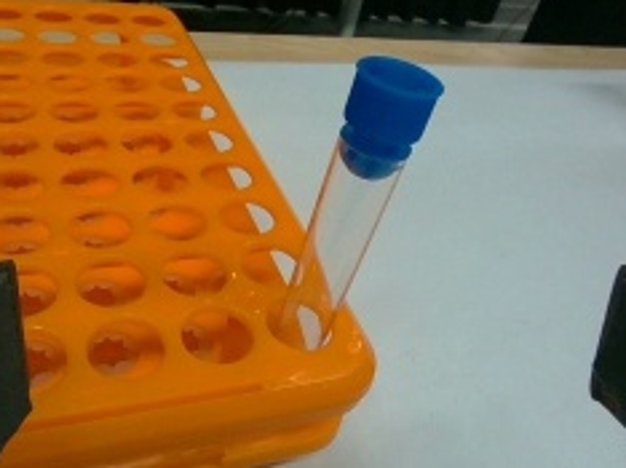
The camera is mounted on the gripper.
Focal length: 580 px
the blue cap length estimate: 2.3 cm
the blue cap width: 1.4 cm
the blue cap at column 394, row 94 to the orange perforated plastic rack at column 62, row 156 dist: 12.6 cm
